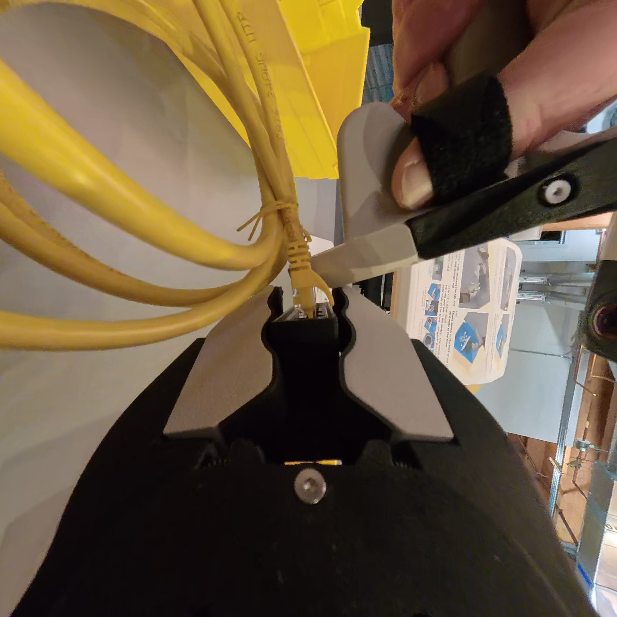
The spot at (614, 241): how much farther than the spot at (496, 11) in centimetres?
3.5 cm
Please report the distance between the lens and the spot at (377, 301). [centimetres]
187.2 cm
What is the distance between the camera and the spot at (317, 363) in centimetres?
8.9 cm
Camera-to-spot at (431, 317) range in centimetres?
44.5 cm
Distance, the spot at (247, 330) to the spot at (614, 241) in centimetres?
16.8 cm
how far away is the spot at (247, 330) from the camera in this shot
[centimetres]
9.4 cm
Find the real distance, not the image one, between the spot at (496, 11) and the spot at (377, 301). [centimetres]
184.4 cm
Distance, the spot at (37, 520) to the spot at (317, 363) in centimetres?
20.3 cm
